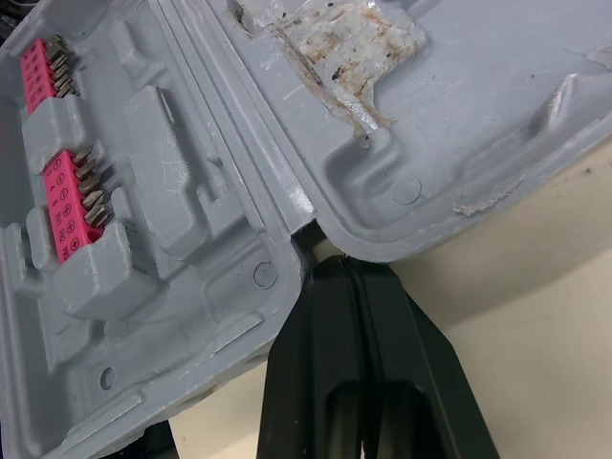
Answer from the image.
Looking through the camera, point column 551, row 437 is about nine centimetres away.
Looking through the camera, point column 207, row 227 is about twelve centimetres away.
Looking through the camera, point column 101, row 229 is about fourteen centimetres away.
